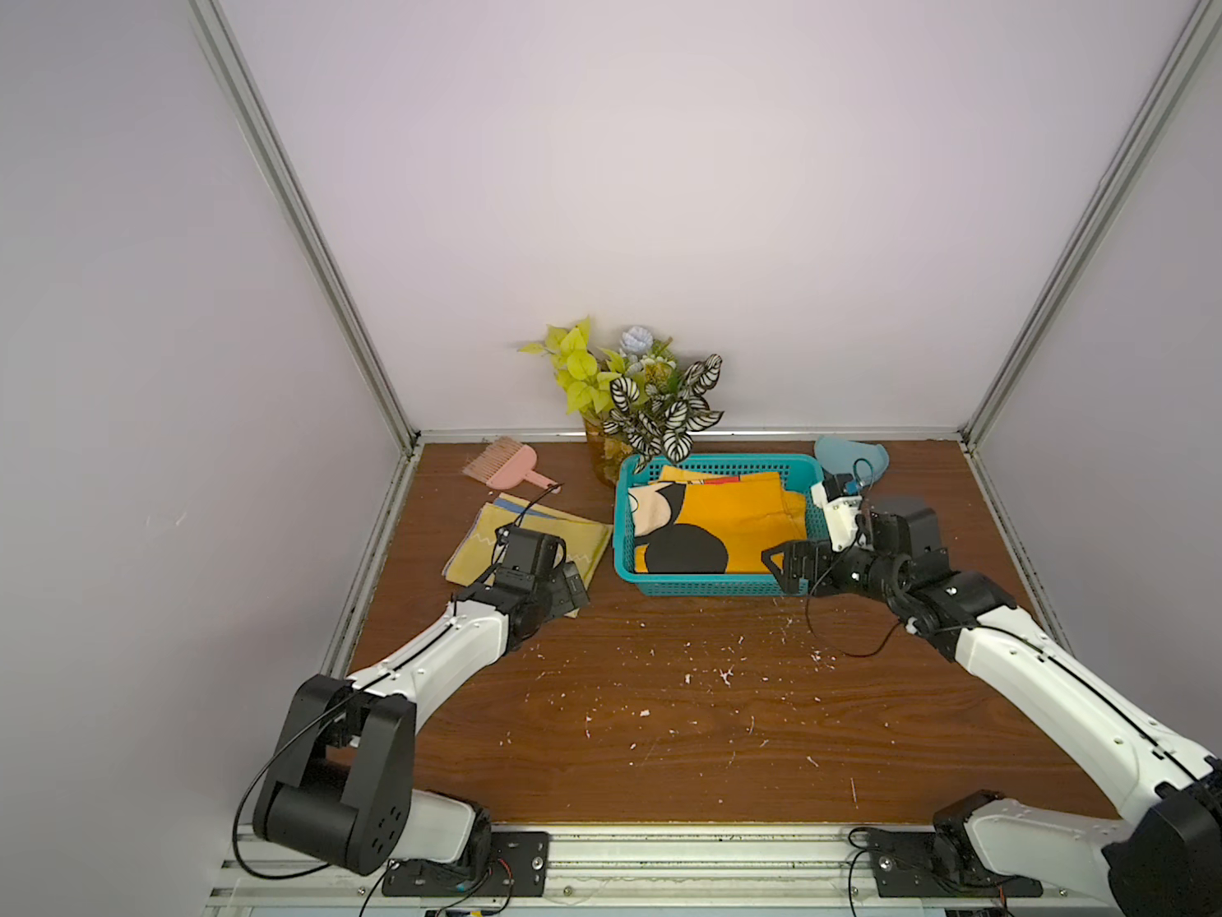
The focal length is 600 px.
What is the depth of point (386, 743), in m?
0.436
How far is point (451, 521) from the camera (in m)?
1.106
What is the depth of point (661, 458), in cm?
93.1
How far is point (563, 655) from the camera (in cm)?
93.3
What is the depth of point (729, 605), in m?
0.985
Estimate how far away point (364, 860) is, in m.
0.425
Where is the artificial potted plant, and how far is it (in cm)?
(642, 400), 93.6 cm
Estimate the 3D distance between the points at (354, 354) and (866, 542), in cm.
92.5
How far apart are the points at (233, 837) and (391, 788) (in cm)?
10.4
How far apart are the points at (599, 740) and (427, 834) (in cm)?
31.6
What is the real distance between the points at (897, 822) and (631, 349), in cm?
78.2
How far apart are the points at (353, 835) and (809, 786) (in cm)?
59.6
